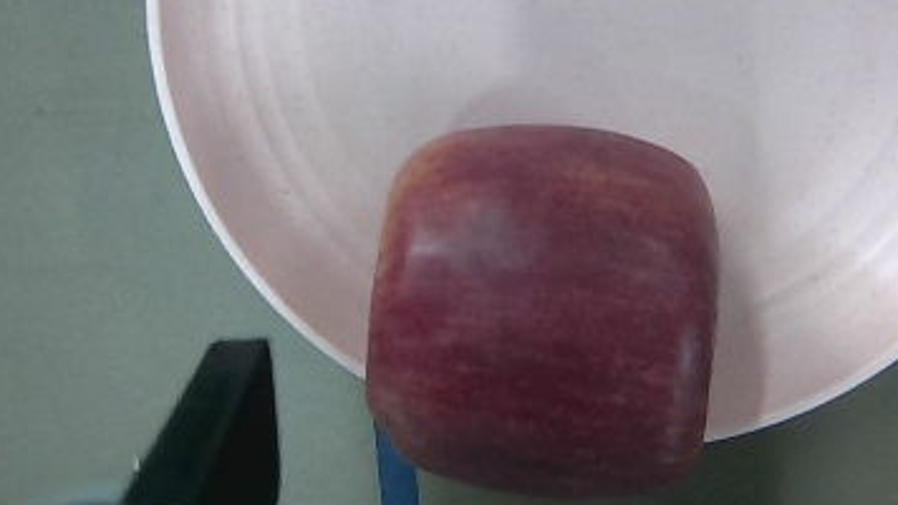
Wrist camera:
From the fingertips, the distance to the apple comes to 4.5 cm.
